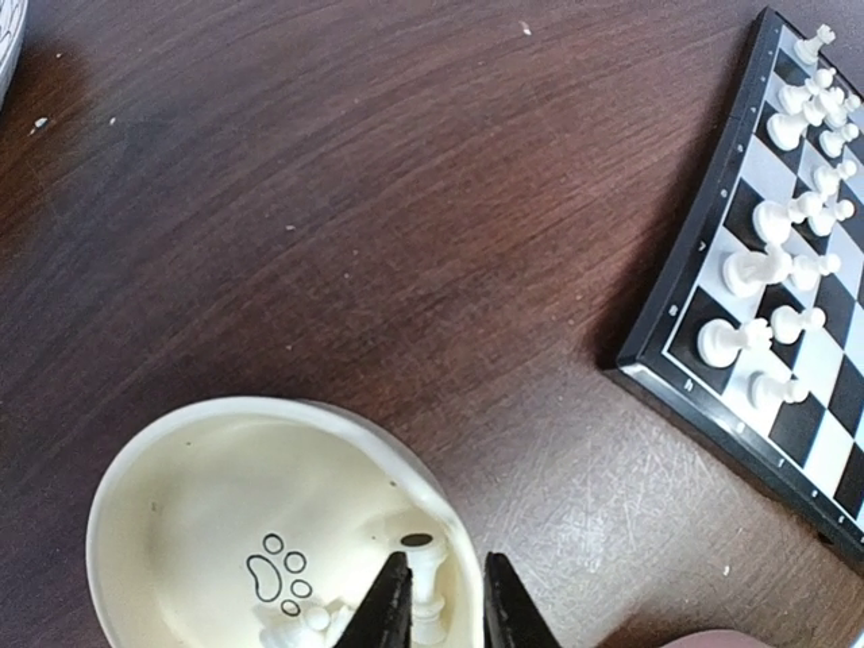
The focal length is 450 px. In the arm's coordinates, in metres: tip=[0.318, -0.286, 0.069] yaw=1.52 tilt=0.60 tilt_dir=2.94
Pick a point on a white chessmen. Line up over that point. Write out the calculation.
White chessmen: pixel (721, 343)
Spot straight below the gripper: (440, 542)
Error right in the picture ≈ 0.102 m
Error up in the picture ≈ 0.058 m
Picture right, in the arm's axes = (cos(yaw), sin(yaw)) = (cos(1.52), sin(1.52)) = (0.051, 0.999)
Picture up, in the arm's axes = (-sin(yaw), cos(yaw)) = (-0.999, 0.051)
Move = error right × picture right + error up × picture up = 0.102 × (0.051, 0.999) + 0.058 × (-0.999, 0.051) = (-0.053, 0.105) m
Goal = tip + move = (0.318, -0.286) + (-0.053, 0.105) = (0.265, -0.181) m
Distance to move = √((-0.053)² + 0.105²) = 0.118 m
Lined up before the move (within 0.02 m)? 0.118 ≥ 0.02, so no
